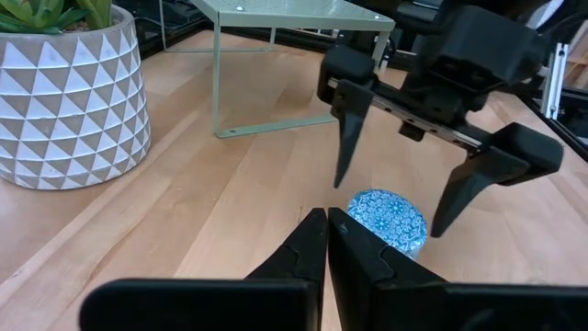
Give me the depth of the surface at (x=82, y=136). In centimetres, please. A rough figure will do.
Around 23 centimetres
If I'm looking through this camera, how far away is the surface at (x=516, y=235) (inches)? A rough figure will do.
Around 11 inches
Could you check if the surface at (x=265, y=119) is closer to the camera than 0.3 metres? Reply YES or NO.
NO
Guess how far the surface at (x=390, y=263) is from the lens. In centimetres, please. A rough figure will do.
Around 7 centimetres
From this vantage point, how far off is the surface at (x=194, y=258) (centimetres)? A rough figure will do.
Around 22 centimetres
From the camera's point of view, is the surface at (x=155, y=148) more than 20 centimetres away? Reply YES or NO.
YES
